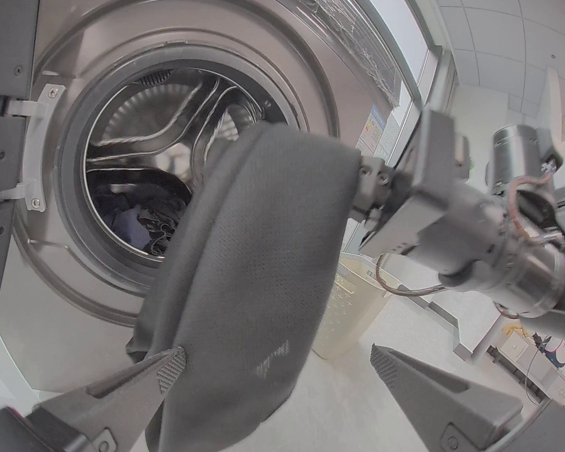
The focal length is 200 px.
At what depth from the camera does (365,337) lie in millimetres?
890

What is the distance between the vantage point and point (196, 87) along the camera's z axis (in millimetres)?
405

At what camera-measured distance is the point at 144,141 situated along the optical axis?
0.373m

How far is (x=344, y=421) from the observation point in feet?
1.283

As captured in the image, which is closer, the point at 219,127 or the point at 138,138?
the point at 138,138

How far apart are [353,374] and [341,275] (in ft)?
1.334

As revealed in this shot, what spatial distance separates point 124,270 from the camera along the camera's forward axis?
209 millimetres

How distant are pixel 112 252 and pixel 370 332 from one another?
46.61 inches

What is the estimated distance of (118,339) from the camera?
219mm

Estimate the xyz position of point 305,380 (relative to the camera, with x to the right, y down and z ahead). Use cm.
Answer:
(7.8, 48.5, 51.0)

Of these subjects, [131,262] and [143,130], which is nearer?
[131,262]

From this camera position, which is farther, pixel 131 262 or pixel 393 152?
pixel 393 152

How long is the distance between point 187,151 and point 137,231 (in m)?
0.234

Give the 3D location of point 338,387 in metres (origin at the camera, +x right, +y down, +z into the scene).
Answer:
(0.196, 0.535, 0.516)

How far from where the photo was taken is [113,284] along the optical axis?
201 mm

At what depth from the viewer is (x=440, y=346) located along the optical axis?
1095 millimetres

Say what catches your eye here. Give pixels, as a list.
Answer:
- cloth [250, 279]

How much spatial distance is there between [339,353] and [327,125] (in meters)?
0.772
